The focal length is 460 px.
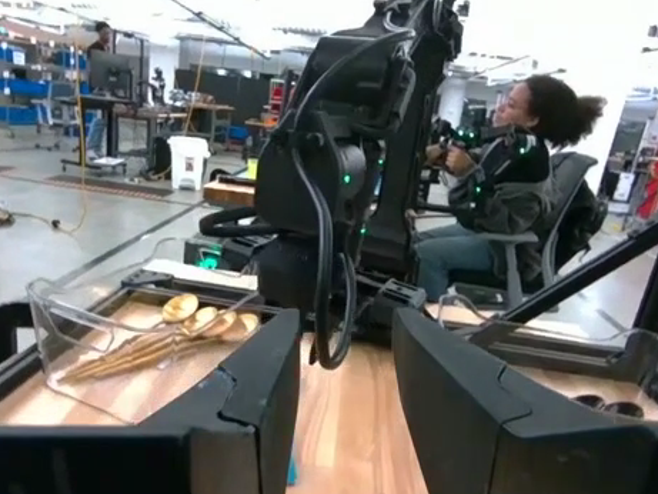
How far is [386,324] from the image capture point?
64.0cm

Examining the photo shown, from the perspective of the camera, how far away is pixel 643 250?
1.983 ft

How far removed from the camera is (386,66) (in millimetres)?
335

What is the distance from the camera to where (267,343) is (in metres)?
0.085

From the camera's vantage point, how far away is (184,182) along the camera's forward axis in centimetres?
512.9

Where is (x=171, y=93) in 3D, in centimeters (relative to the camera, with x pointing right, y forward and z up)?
(-182.6, 528.1, 177.9)

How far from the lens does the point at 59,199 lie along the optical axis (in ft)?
14.446

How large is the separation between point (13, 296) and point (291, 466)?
2.599 metres

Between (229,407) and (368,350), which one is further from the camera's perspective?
(368,350)

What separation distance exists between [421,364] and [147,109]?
562.8 centimetres

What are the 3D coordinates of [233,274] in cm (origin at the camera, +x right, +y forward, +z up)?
(-16.2, 77.3, -4.7)

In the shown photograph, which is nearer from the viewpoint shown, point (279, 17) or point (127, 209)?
point (127, 209)

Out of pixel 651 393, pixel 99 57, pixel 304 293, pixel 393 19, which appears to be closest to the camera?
pixel 304 293

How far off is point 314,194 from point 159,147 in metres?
5.459

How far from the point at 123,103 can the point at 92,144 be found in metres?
0.727

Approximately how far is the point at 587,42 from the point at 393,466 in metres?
5.636

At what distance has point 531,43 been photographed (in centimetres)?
490.9

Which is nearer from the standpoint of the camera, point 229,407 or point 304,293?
point 229,407

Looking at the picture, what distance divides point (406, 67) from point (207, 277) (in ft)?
1.650

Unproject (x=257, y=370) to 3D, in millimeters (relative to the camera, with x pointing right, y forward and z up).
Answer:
(-11, 72, -20)

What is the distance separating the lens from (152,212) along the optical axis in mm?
4384

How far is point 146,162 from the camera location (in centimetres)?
537.4

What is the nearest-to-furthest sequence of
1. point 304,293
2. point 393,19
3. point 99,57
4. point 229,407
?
point 229,407
point 304,293
point 393,19
point 99,57
